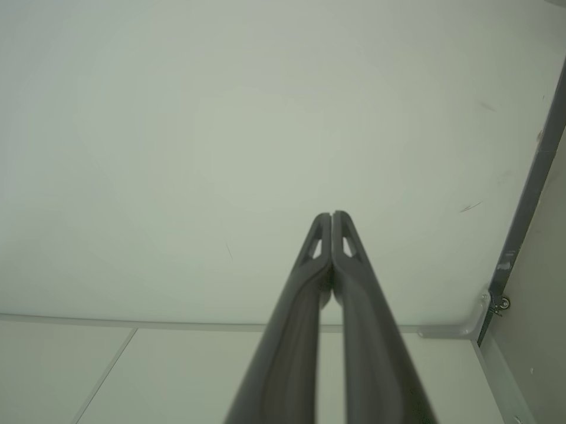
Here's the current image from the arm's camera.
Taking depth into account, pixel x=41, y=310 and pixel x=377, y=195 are 133.2 cm apart.
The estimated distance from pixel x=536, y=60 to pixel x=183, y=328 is 128.6 cm.
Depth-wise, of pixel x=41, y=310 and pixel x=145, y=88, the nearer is pixel x=145, y=88.
